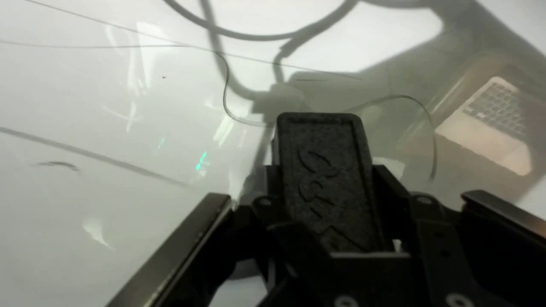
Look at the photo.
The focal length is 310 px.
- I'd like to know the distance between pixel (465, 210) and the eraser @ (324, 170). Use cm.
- About 6.1 centimetres.
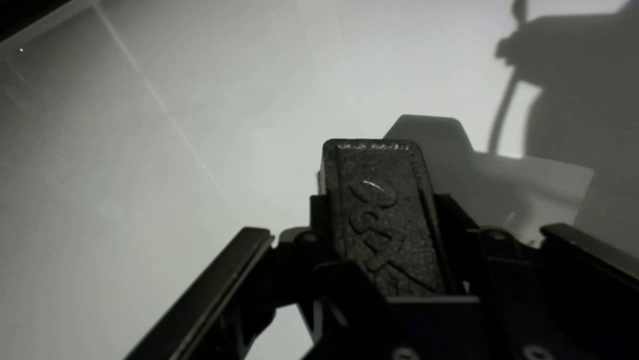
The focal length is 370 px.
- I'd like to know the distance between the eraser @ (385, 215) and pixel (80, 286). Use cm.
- About 30.1 centimetres.
